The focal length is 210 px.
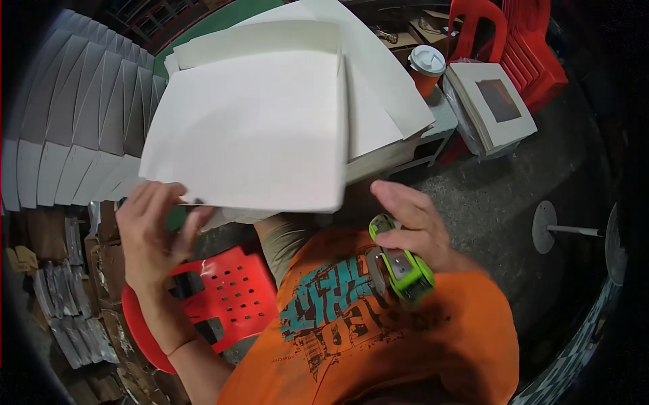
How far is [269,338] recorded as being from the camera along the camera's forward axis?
252 millimetres

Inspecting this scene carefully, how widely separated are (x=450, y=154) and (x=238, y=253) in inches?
46.90

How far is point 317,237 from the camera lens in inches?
20.76

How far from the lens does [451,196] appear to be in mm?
989

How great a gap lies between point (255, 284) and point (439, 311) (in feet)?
2.277

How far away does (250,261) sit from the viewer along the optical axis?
740 millimetres

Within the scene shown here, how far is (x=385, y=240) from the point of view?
0.593 feet

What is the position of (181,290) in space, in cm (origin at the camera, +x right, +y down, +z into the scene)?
(-88.4, 57.9, 106.0)

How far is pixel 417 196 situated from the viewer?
0.586 ft

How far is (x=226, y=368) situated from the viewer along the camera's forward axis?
0.249 metres

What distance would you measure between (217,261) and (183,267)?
0.164 meters

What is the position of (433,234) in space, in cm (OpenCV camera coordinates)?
(10.8, 3.0, 16.9)

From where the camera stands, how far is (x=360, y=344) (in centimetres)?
19.2

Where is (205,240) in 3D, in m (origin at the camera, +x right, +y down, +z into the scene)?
(-0.743, 0.260, 1.232)

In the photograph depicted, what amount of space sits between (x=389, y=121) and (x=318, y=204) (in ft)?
0.462

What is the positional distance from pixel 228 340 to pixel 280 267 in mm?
500

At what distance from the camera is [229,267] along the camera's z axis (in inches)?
30.23
